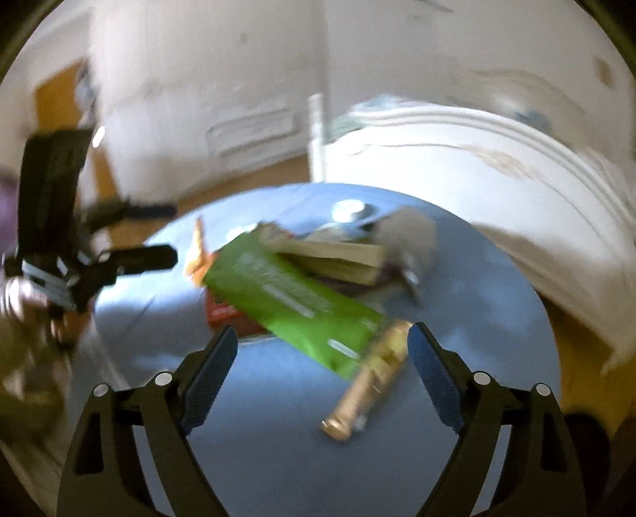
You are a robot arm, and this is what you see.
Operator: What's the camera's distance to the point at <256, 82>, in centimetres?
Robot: 172.1 centimetres.
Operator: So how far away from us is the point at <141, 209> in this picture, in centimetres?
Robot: 17.9 centimetres.
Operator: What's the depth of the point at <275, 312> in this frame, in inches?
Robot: 7.4 inches.
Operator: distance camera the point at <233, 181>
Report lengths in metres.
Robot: 2.063 metres.
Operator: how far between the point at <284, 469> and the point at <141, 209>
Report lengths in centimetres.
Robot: 24.4 centimetres.
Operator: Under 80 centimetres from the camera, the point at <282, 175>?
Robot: No.
